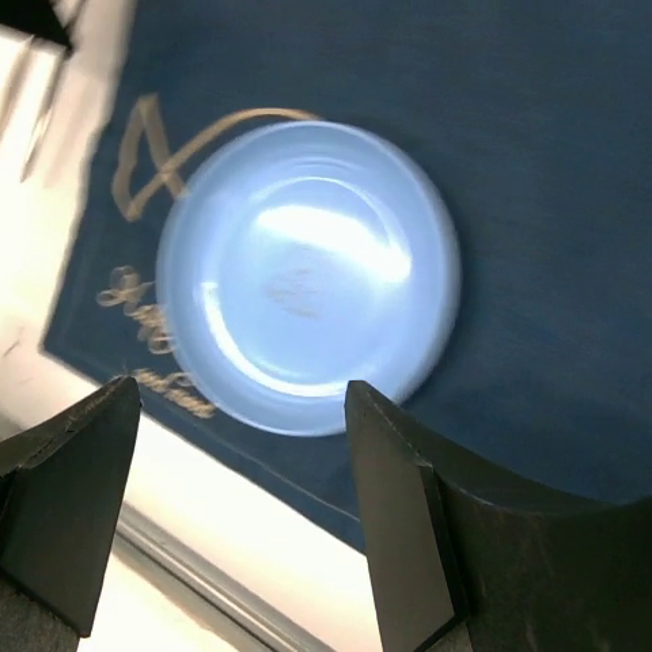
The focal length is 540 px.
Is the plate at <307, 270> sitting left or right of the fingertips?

right

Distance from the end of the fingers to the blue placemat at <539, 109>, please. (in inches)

10.2in

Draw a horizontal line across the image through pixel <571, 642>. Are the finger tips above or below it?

above

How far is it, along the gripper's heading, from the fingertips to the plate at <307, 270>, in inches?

7.0in

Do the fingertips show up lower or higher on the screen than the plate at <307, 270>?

lower

